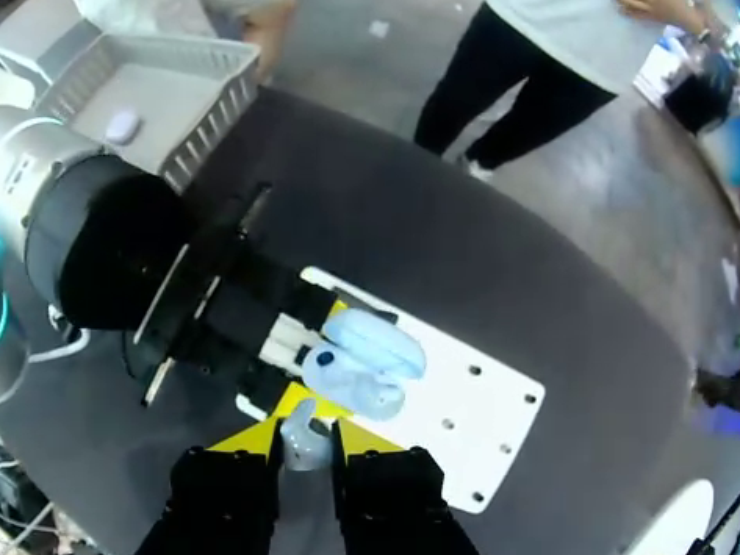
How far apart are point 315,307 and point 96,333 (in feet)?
1.037

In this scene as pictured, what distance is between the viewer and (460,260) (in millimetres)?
341

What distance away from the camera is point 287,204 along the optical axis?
1.095 ft

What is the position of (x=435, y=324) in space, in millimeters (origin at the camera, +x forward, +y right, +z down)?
(325, 66, 46)

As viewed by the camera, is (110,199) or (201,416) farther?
(201,416)

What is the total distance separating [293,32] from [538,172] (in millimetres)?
1343

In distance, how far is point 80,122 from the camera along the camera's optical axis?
0.331m

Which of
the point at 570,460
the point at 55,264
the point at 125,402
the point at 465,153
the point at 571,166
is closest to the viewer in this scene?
the point at 55,264

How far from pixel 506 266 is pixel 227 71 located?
16.17 inches

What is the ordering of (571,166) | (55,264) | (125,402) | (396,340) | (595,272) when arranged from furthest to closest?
(571,166)
(595,272)
(125,402)
(396,340)
(55,264)

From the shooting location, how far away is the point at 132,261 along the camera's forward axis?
105mm

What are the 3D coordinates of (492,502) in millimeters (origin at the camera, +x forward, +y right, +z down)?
(293, 149, 247)

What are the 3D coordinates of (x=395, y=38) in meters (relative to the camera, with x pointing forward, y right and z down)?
(1.358, 0.175, -1.213)

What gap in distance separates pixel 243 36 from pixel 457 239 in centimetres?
84.0

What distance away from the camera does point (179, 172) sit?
0.294 m

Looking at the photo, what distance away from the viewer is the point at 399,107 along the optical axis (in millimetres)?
1252

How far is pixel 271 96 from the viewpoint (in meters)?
0.361

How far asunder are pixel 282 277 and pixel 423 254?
207mm

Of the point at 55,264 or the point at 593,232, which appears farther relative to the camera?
the point at 593,232

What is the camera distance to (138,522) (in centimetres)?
24.0

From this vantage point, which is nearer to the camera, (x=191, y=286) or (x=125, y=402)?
(x=191, y=286)

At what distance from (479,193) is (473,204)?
0.059ft

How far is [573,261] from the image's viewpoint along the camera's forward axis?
35.8 cm
